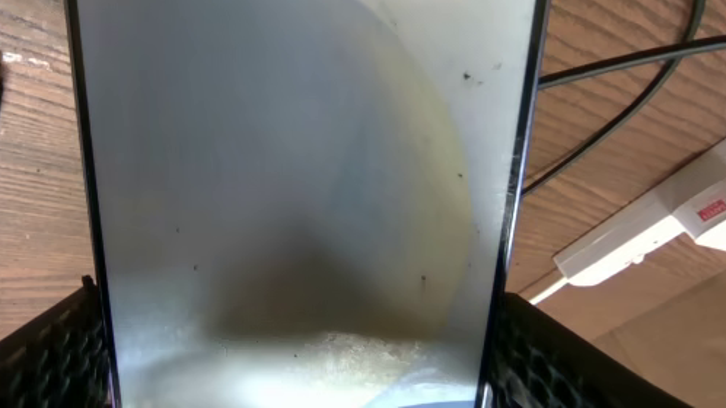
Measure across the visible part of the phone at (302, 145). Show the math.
True size ≈ 7.3 cm
Endpoints: (82, 145), (525, 145)
Size in the image = 525 - 82 = 443 px
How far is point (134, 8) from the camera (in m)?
0.07
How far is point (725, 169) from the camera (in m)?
0.33
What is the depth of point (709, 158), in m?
0.34
